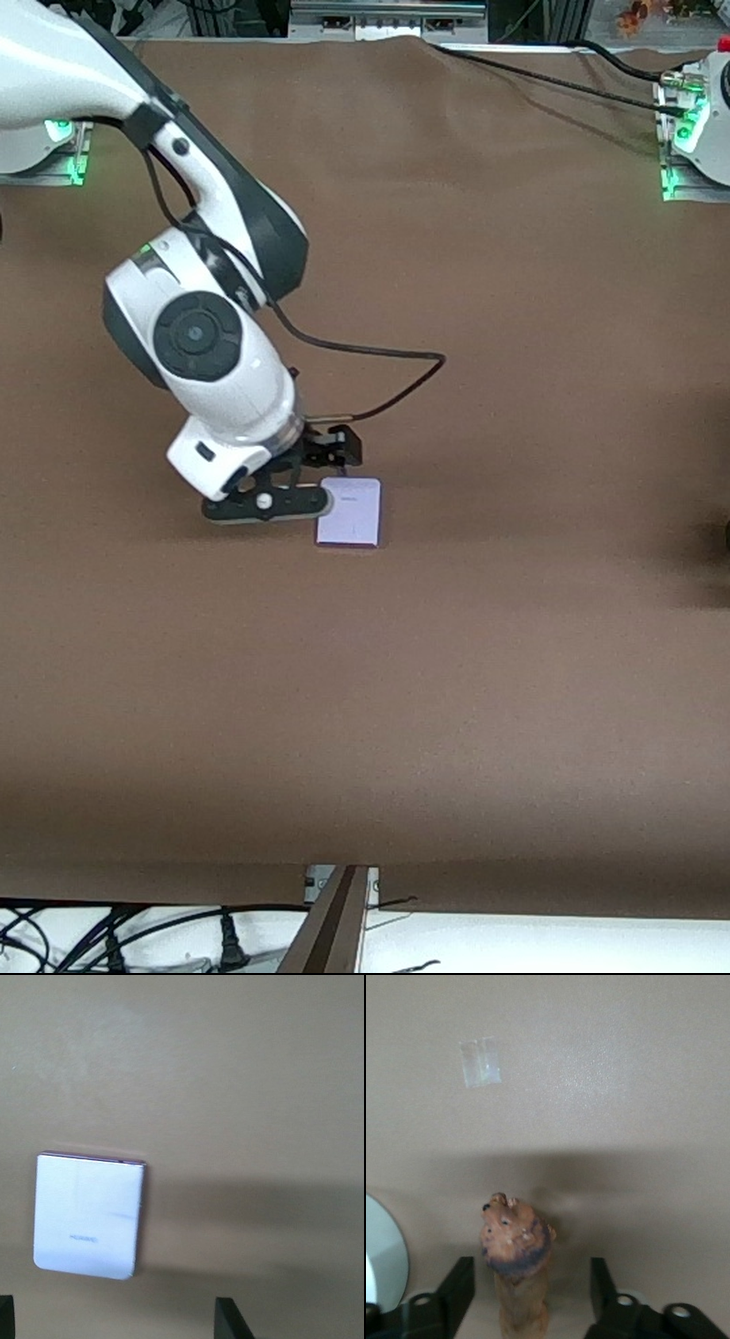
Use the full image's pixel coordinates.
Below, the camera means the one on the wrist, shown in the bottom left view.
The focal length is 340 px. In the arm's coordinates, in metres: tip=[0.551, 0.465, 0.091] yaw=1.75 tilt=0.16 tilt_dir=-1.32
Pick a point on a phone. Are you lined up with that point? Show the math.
Phone: pixel (91, 1215)
Where the gripper would land: (144, 1245)
Offset right in the image ~ -0.034 m
Offset up in the image ~ 0.027 m
Image right, in the arm's axes = (cos(yaw), sin(yaw)) = (cos(1.75), sin(1.75)) = (-0.178, 0.984)
Image up, in the arm's axes = (-sin(yaw), cos(yaw)) = (-0.984, -0.178)
Move = offset right * image right + offset up * image up = -0.034 * (-0.178, 0.984) + 0.027 * (-0.984, -0.178) = (-0.021, -0.038) m
Target = tip + move = (0.551, 0.465) + (-0.021, -0.038) = (0.530, 0.427) m
Length of the move = sqrt((-0.021)**2 + (-0.038)**2) = 0.043 m
Lined up (within 0.02 m)? 0.043 >= 0.02, so no
